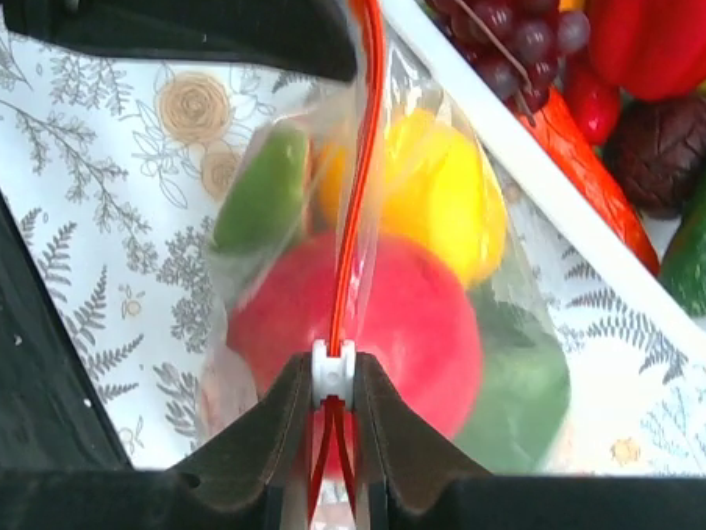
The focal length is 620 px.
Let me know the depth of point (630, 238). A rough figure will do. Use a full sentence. The z-distance from the camera to point (630, 238) is 334 millimeters.
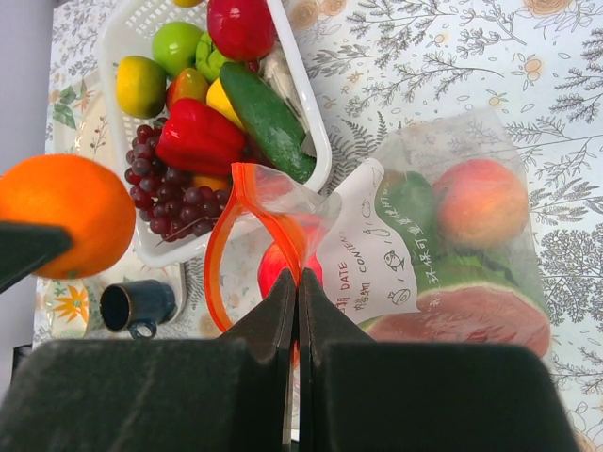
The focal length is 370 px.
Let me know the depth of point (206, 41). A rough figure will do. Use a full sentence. The z-distance from the camera to point (206, 41) is 443 millimeters.
